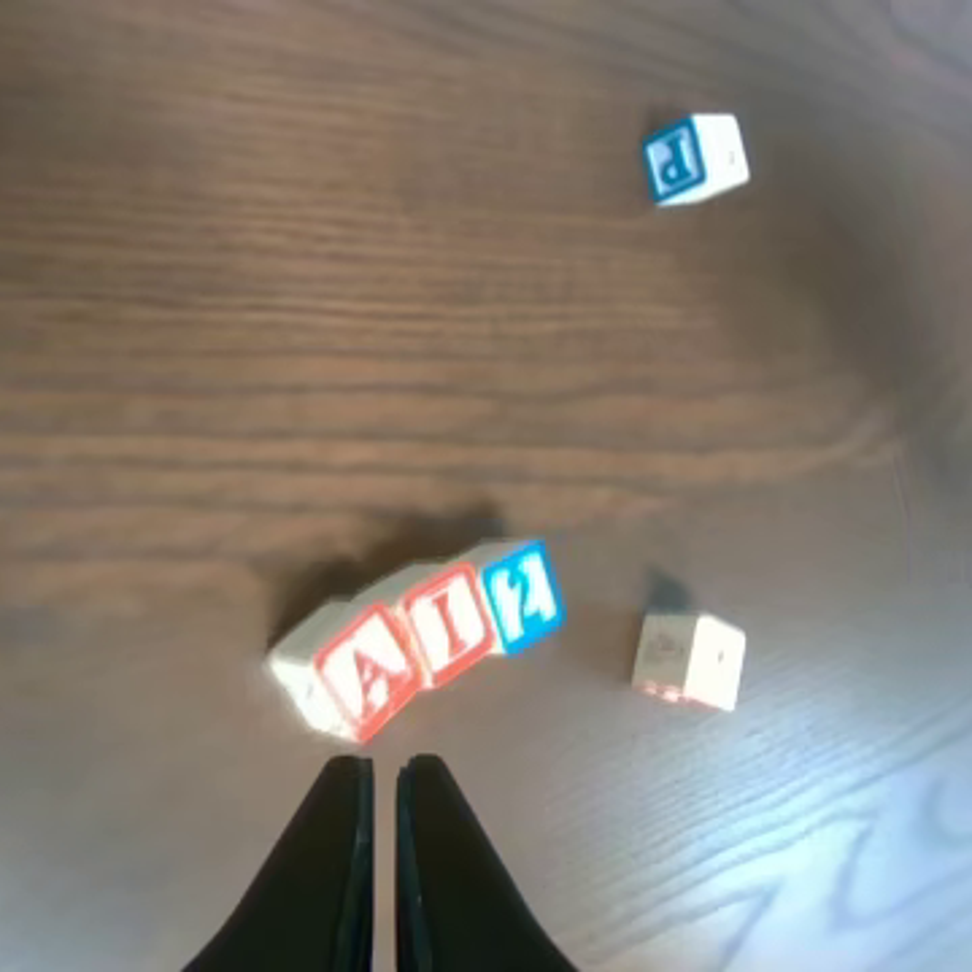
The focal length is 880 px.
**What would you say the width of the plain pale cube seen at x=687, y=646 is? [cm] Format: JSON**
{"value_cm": 3.9}

